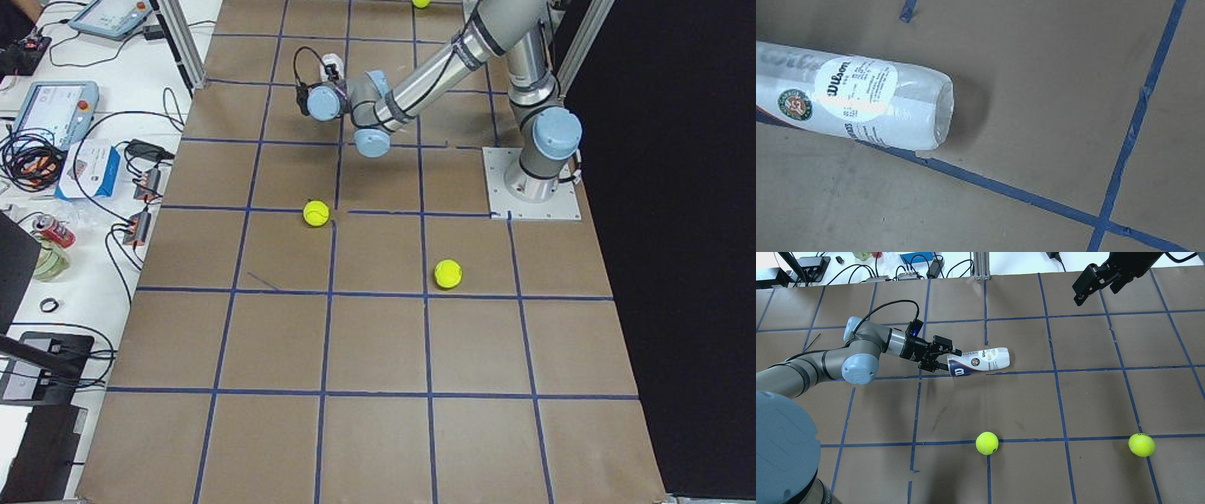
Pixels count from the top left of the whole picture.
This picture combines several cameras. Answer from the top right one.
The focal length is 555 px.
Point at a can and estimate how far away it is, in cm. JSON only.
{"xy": [827, 103], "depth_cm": 46.4}
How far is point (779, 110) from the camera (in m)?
0.473
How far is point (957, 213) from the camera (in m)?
0.530
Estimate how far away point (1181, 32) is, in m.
0.521
